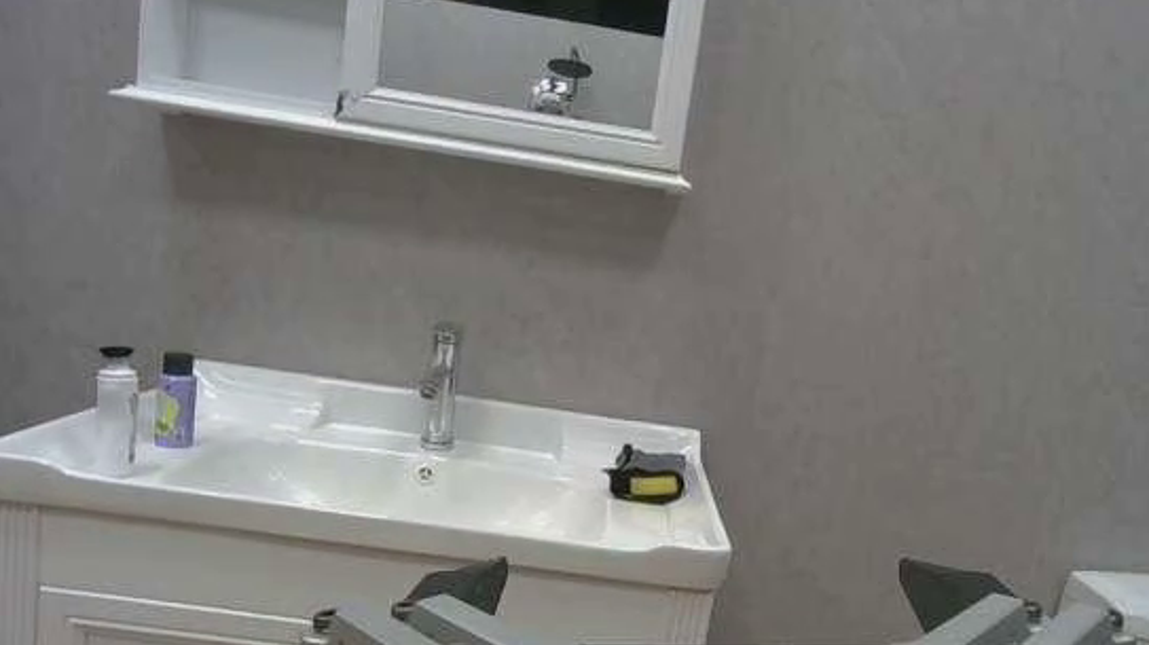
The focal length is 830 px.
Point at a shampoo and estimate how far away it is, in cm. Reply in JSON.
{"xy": [178, 402], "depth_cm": 106.0}
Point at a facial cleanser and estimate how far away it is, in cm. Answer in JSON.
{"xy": [117, 407], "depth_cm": 91.7}
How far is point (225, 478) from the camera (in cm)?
107.7
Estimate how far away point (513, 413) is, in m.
1.306
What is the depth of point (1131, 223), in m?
1.331
